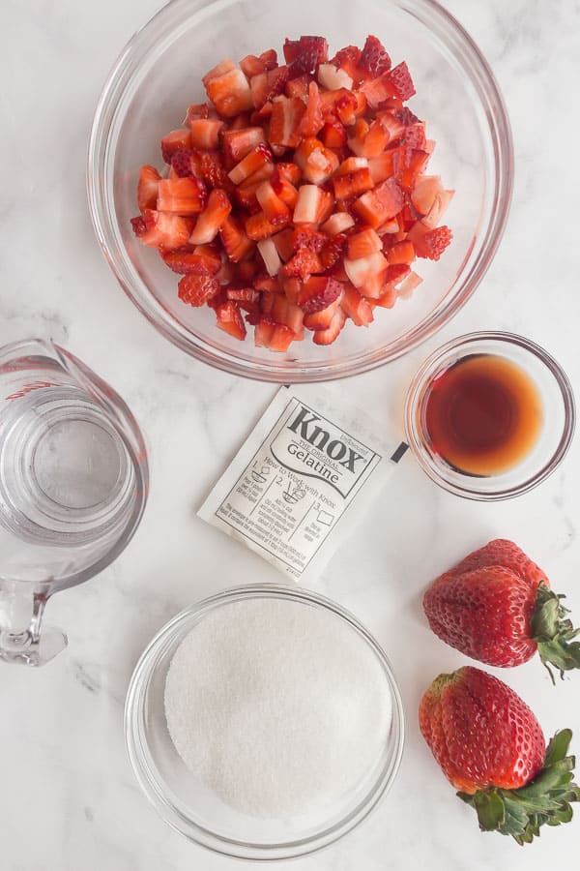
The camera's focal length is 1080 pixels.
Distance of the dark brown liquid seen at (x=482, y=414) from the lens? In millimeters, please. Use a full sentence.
The z-distance from the camera to the dark brown liquid seen at (x=482, y=414) is 480 mm.
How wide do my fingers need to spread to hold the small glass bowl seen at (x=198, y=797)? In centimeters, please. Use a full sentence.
A grasp on the small glass bowl seen at (x=198, y=797) requires a jaw opening of about 11.9 cm.
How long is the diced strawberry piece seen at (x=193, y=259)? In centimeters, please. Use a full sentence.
The actual length of the diced strawberry piece seen at (x=193, y=259) is close to 2.3 cm.
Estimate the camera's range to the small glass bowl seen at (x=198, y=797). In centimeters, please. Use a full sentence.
The small glass bowl seen at (x=198, y=797) is at a depth of 48.5 cm.
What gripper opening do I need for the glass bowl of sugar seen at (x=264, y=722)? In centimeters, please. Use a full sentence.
The glass bowl of sugar seen at (x=264, y=722) is approximately 11.9 cm in width.
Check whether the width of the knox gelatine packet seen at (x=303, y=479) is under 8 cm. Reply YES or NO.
YES.
